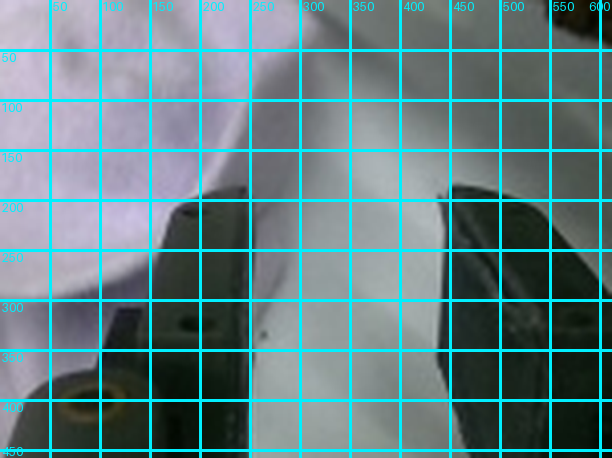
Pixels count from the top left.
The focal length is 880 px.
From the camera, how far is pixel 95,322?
In this image, the depth of pixel 95,322 is roughly 11.4 cm.
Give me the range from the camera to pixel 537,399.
Pixel 537,399 has a depth from the camera of 7.3 cm.
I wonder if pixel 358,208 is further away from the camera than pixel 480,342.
Yep
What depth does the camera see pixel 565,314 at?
The depth of pixel 565,314 is 7.4 cm.
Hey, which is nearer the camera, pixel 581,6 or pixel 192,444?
Weighing pixel 581,6 against pixel 192,444 for camera distance, the nearer is pixel 192,444.
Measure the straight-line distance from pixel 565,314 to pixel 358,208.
Measured in 3D, the distance from pixel 565,314 to pixel 358,208 is 6.7 cm.
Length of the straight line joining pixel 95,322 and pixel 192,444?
The estimated distance from pixel 192,444 to pixel 95,322 is 4.9 cm.
